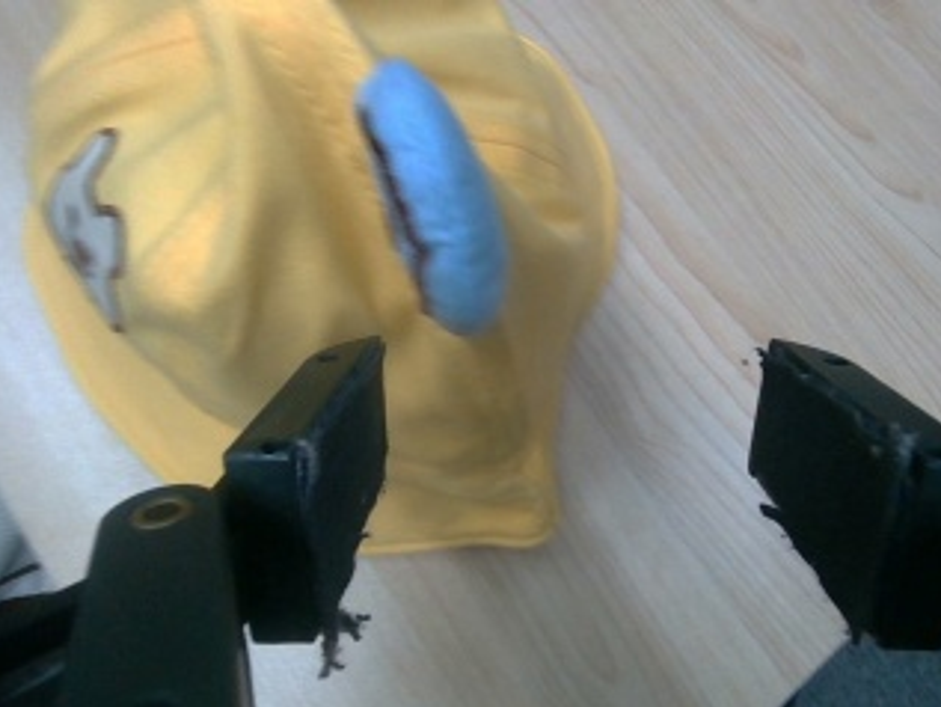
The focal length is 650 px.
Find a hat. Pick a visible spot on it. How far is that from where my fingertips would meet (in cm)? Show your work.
Where the fingertips would meet: pixel (557, 393), depth ~ 11.2 cm
Hat: pixel (221, 144), depth ~ 12.6 cm
Ahead = object depth - fingertip depth = 12.6 - 11.2 = 1.4 cm
Right of the fingertips ~ -6.5 cm
Down from the fingertips ~ -4.8 cm
Straight-line distance = sqrt(ahead**2 + right**2 + down**2) = sqrt(1.4**2 + (-6.5)**2 + (-4.8)**2) = 8.2 cm
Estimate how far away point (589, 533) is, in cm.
22.5
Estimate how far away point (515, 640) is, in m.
0.212
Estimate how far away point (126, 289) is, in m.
0.133
